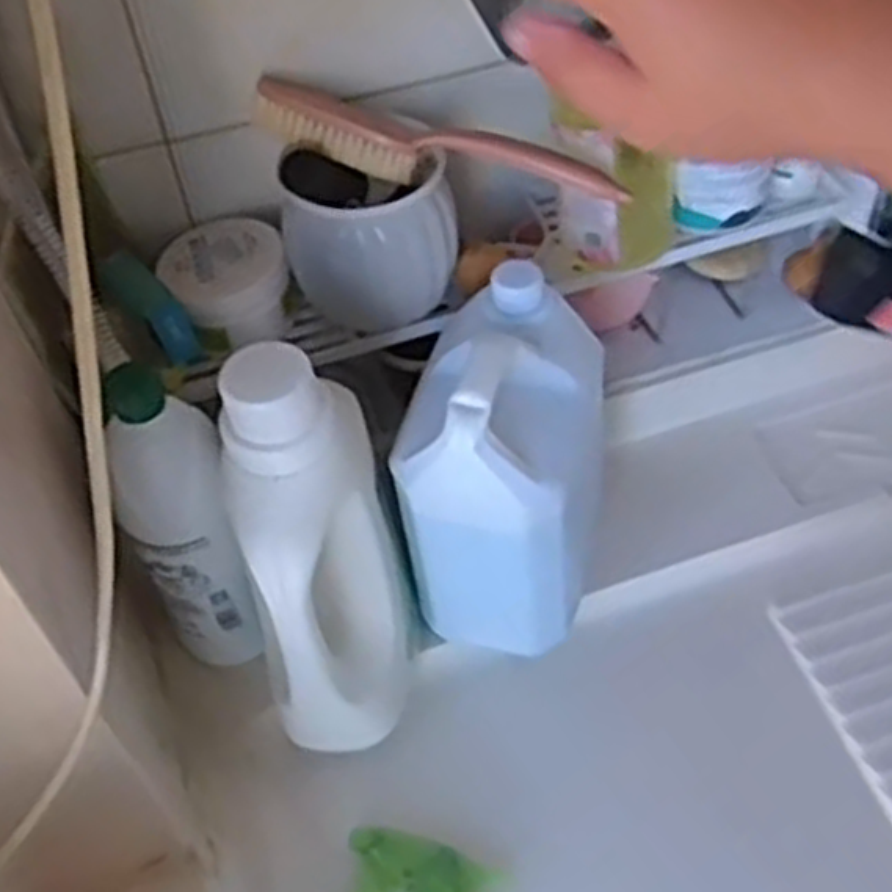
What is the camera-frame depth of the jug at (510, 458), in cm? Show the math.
Opposite edges: (535, 265), (460, 646)
Actual size across the view ≈ 23.8 cm
Size in pixels = √((535 − 460)² + (646 − 265)²) = 388 px
Focal length ≈ 1170 px
Distance from the camera = focal length × actual size ÷ size in pixels = 1170 × 23.8 ÷ 388 = 71.8 cm
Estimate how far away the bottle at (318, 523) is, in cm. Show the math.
Opposite edges: (266, 341), (367, 748)
Actual size across the view ≈ 23.5 cm
Size in pixels = √((367 − 266)² + (748 − 341)²) = 419 px
Distance from the camera = focal length × actual size ÷ size in pixels = 1170 × 23.5 ÷ 419 = 65.6 cm
